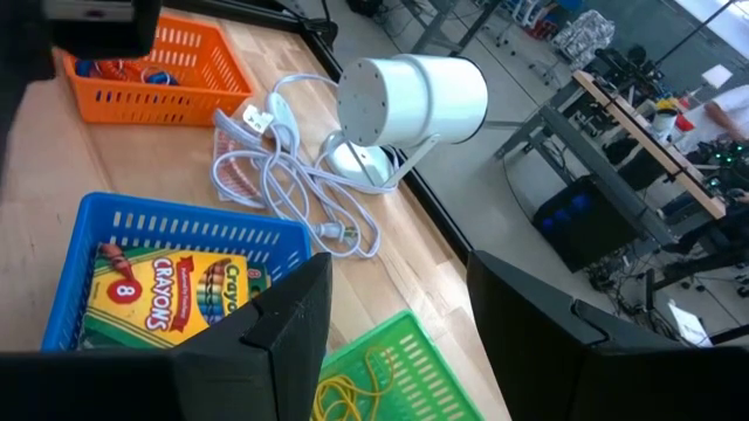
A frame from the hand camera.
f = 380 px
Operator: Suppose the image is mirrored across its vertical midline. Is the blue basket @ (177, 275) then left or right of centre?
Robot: right
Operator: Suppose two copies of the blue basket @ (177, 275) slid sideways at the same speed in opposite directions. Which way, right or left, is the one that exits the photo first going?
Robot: left
